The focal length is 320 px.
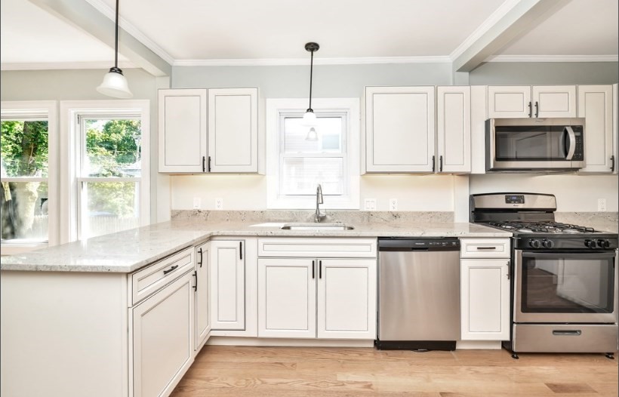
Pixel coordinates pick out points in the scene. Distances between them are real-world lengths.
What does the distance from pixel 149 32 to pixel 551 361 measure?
154 inches

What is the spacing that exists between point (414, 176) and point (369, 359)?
1.63 meters

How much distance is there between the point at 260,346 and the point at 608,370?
95.9 inches

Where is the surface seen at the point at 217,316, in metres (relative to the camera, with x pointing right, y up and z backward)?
(-0.70, -0.89, -2.45)

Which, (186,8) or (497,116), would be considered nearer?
(186,8)

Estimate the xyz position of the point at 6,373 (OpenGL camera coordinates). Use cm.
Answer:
(-133, -77, -142)

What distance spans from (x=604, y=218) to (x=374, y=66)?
8.36 feet

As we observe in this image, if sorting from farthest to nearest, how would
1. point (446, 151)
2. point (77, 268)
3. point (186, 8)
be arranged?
point (446, 151) → point (186, 8) → point (77, 268)

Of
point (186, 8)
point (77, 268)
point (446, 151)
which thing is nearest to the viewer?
point (77, 268)

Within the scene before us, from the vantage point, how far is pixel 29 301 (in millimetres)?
1426

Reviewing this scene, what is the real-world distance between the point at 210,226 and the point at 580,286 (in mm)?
2843

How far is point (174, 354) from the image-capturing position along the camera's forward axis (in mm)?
1850

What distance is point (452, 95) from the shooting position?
106 inches

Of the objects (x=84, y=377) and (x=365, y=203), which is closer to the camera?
(x=84, y=377)

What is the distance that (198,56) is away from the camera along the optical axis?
118 inches

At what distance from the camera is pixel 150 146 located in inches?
121

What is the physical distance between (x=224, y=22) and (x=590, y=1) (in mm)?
2530

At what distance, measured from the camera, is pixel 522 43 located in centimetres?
274

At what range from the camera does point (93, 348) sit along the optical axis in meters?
1.44

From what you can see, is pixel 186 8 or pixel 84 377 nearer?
pixel 84 377

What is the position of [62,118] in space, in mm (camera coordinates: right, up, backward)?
(-2350, 757, -3076)

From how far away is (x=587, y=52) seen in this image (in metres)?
2.91

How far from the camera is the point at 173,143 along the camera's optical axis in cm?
276
